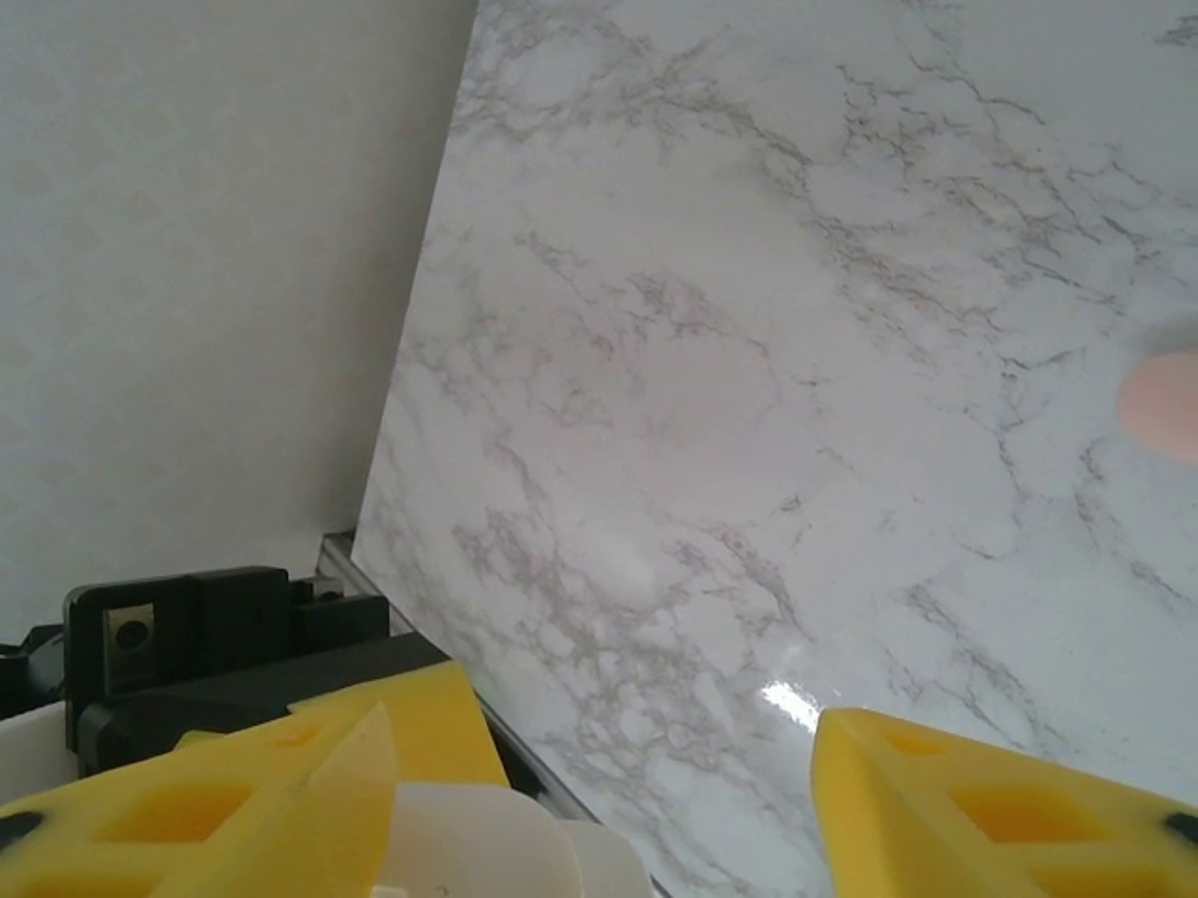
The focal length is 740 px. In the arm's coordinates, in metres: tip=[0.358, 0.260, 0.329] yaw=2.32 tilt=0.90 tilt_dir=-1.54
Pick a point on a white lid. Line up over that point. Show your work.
White lid: at (491, 842)
Spot straight below the gripper: (1099, 583)
Gap right in the picture: about -0.008 m
Gap up in the picture: about -0.012 m
Picture right, in the arm's axes = (cos(yaw), sin(yaw)) = (cos(2.32), sin(2.32)) = (-0.681, 0.732)
Picture up, in the arm's axes = (-sin(yaw), cos(yaw)) = (-0.732, -0.681)
Move = gap right * picture right + gap up * picture up = -0.008 * (-0.681, 0.732) + (-0.012) * (-0.732, -0.681) = (0.014, 0.002) m
Goal = tip + move = (0.358, 0.260) + (0.014, 0.002) = (0.372, 0.262) m
Length of the move = sqrt(0.014^2 + 0.002^2) = 0.014 m
Lined up before the move (within 0.02 m)? 0.014 < 0.02, so yes
